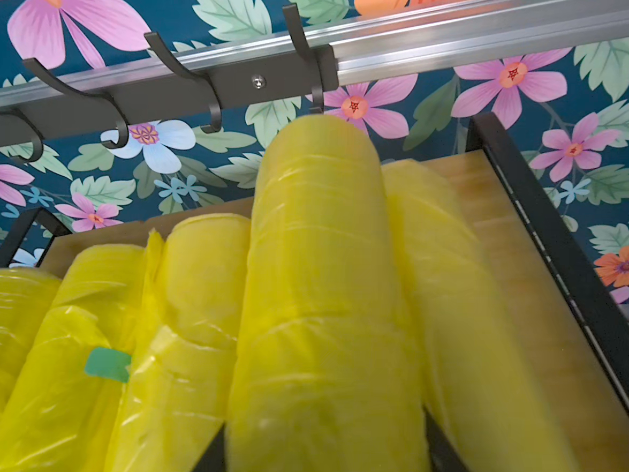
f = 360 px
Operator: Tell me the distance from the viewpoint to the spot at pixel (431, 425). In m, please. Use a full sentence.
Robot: In camera coordinates, the spot at pixel (431, 425) has a depth of 0.084 m.
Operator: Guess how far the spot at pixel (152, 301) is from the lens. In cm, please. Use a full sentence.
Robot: From the lens, the spot at pixel (152, 301) is about 14.3 cm away.
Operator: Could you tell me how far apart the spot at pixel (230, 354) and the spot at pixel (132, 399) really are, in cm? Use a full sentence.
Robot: The distance separating the spot at pixel (230, 354) and the spot at pixel (132, 399) is roughly 3.5 cm.
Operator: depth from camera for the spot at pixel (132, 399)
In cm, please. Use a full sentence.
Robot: The distance between the lens and the spot at pixel (132, 399) is 12.2 cm.
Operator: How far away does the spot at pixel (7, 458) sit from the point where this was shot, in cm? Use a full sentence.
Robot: Looking through the camera, the spot at pixel (7, 458) is about 11.9 cm away.
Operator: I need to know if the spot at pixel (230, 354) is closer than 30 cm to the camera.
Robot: yes
